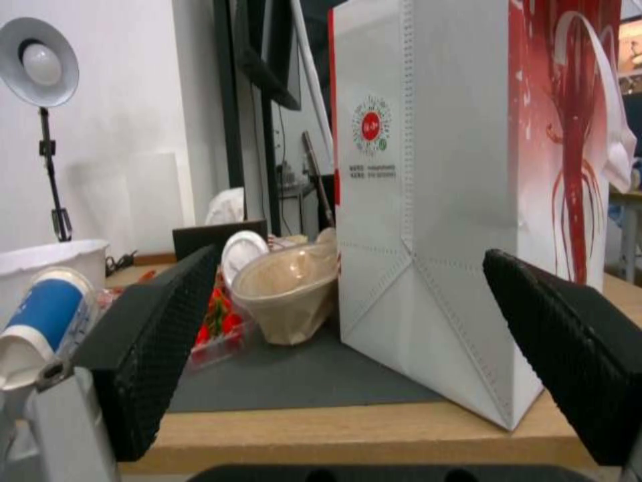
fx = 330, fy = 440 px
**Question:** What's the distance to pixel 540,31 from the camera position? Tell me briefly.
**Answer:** Roughly 0.224 m.

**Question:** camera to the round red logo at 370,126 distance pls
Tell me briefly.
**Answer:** About 0.313 m.

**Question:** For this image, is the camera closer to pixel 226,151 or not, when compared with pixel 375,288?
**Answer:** No

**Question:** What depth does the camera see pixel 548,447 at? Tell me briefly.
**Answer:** Somewhere near 0.223 m.

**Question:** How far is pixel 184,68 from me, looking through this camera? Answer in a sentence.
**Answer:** That's 0.889 m.

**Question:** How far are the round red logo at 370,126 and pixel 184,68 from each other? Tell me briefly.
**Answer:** About 0.764 m apart.

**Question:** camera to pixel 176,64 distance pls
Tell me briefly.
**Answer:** Depth: 0.863 m.

